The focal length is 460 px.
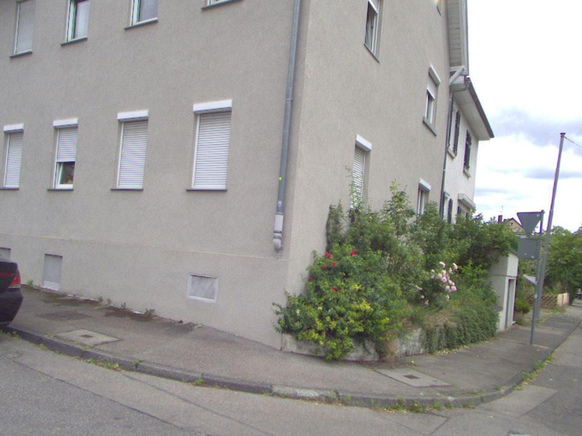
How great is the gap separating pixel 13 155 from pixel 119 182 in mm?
3745

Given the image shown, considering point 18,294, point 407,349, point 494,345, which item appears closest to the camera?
point 18,294

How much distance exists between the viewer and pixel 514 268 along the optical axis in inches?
682

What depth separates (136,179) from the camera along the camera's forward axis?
8.59 m

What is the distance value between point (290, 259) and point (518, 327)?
14340 mm

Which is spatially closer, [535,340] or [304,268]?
[304,268]

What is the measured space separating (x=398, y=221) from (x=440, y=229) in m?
2.57

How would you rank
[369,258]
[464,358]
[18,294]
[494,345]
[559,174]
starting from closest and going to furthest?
[18,294] → [369,258] → [464,358] → [494,345] → [559,174]

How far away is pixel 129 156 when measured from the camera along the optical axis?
8.72m

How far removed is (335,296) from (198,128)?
11.8ft

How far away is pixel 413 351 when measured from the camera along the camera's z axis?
830 cm

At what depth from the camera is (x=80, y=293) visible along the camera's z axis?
8844 mm

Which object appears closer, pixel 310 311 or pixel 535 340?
pixel 310 311

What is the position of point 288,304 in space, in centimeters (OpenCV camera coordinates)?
(-4, 118, 653)

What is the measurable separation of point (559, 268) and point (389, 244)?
4649 cm

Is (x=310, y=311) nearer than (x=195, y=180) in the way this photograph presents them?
Yes

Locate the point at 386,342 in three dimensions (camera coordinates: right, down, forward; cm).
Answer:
(144, 181, 693)

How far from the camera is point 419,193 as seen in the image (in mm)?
12958

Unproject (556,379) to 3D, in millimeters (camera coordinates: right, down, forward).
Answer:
(4801, 2812, 8333)

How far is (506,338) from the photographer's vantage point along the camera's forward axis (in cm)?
1331

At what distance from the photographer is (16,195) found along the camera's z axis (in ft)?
33.6

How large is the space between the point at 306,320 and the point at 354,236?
201 cm

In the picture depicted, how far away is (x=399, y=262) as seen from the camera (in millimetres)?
8592
